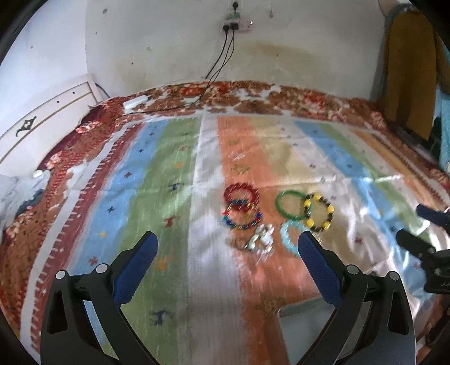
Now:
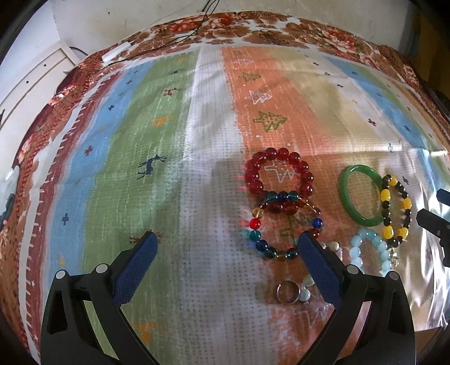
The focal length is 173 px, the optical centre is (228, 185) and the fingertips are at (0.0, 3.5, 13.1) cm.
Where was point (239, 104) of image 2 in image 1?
[224, 160]
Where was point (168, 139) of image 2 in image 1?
[185, 175]
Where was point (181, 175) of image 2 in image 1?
[191, 192]
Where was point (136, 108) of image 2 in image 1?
[161, 154]
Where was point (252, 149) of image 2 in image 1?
[228, 183]
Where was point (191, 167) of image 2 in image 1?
[197, 189]
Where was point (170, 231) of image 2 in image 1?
[185, 215]
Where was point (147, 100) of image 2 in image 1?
[168, 151]
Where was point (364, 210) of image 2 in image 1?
[292, 212]
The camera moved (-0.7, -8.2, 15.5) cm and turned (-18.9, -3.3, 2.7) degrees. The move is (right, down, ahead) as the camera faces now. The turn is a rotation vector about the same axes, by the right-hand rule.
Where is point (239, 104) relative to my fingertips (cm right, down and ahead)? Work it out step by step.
Same point in image 1: (224, 160)
Lens distortion: small
With the camera's turn undone = (224, 160) rotated by (18.9, 3.3, -2.7) degrees = (231, 96)
Shift in x = 231 - 239 = -8 px, too small to triangulate
Depth by eye ~ 22.3 cm
Right of the camera ~ 1.6 cm
Down from the camera ~ -11.3 cm
From the fingertips = (right, down, depth) - fingertips = (1.6, -11.3, 22.3) - (0.0, 3.5, 13.1) = (1.6, -14.8, 9.2) cm
Would the fingertips close on that exact spot? no
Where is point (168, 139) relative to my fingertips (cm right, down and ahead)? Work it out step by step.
Same point in image 1: (185, 175)
Lens distortion: too large to triangulate
Depth by eye ~ 19.4 cm
Right of the camera ~ -7.1 cm
Down from the camera ~ -5.5 cm
From the fingertips = (right, down, depth) - fingertips = (-7.1, -5.5, 19.4) - (0.0, 3.5, 13.1) = (-7.1, -9.0, 6.3) cm
Would the fingertips close on that exact spot? no
